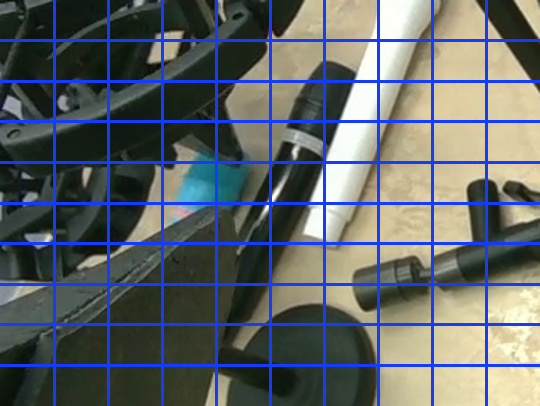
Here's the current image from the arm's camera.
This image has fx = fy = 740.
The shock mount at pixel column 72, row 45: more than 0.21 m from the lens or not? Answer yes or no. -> No
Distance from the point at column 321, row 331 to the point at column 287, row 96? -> Approximately 0.231 m
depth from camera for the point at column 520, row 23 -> Approximately 0.221 m
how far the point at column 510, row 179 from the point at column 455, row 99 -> Approximately 0.099 m
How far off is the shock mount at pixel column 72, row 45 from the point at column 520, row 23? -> Approximately 0.135 m
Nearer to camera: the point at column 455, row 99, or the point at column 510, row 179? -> The point at column 510, row 179
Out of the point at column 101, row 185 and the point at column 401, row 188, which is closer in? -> The point at column 101, row 185
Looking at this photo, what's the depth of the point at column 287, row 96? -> Approximately 0.645 m
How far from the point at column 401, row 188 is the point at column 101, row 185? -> Approximately 0.227 m
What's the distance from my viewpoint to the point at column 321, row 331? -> Approximately 0.494 m
